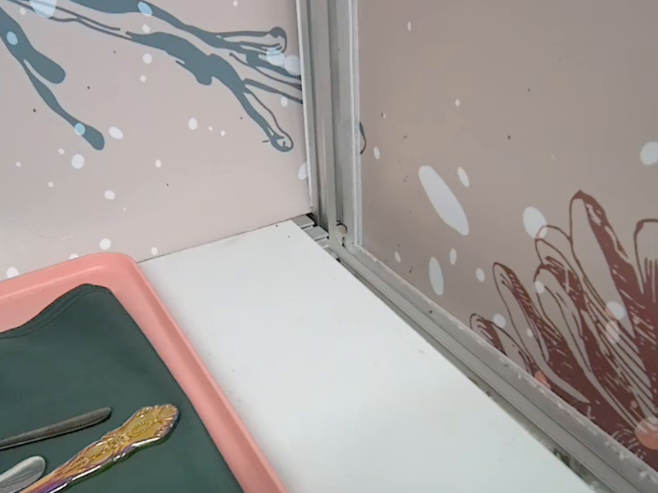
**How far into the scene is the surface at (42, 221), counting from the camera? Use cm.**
48.1 cm.

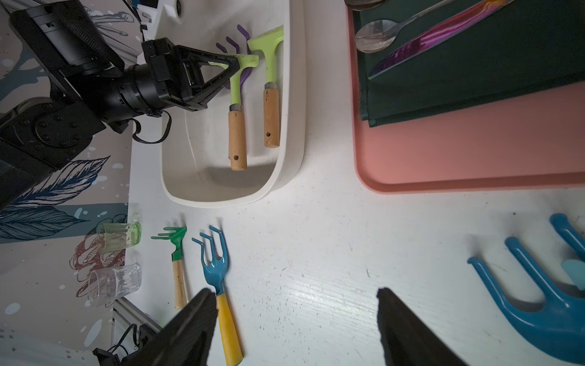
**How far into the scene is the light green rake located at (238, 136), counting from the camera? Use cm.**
30.6 cm.

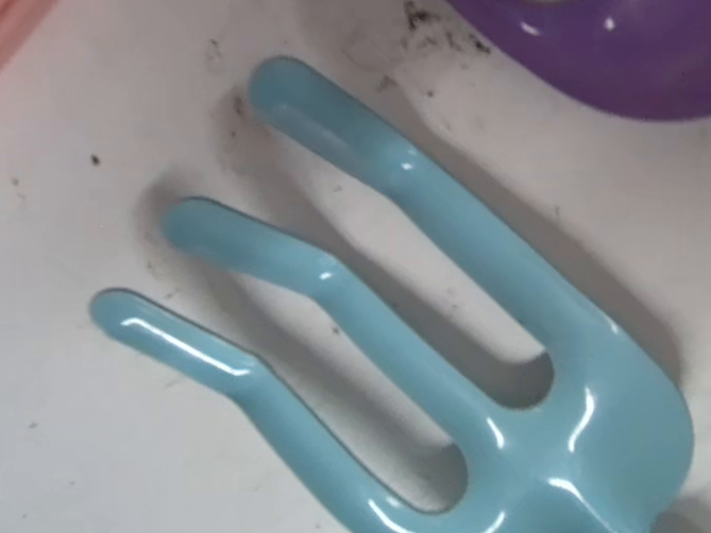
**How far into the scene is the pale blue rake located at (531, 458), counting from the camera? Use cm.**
13.9 cm.

